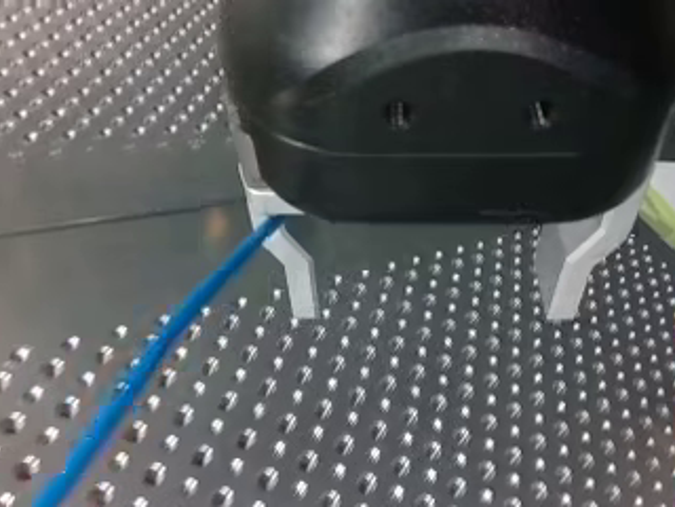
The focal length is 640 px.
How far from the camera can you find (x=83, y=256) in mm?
322

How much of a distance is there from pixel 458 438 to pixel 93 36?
1.175 feet

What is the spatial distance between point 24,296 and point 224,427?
0.11 m

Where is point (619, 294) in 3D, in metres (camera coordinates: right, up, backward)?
(0.200, -0.029, -0.442)

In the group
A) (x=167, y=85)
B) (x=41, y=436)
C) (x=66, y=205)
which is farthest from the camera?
(x=167, y=85)

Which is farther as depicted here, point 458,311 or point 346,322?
point 458,311

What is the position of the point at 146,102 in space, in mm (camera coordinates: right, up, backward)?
(-121, 96, -425)

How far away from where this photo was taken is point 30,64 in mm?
413

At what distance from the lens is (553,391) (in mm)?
356

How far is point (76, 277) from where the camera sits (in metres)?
0.31

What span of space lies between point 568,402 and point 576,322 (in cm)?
7.0

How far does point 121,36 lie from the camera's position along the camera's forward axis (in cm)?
46.8

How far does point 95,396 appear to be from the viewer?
10.73 inches

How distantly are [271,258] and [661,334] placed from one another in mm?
274

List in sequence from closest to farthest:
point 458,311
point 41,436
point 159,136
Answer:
point 41,436 → point 458,311 → point 159,136

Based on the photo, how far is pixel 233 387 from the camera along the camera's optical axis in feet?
0.97

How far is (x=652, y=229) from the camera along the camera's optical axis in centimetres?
52.7

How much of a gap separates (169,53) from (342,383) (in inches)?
11.29

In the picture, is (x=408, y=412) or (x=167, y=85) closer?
(x=408, y=412)

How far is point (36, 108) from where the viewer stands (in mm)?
387

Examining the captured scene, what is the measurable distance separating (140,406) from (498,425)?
0.18 m

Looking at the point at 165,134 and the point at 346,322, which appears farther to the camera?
the point at 165,134

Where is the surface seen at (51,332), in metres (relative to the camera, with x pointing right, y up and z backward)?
(-0.123, -0.034, -0.287)
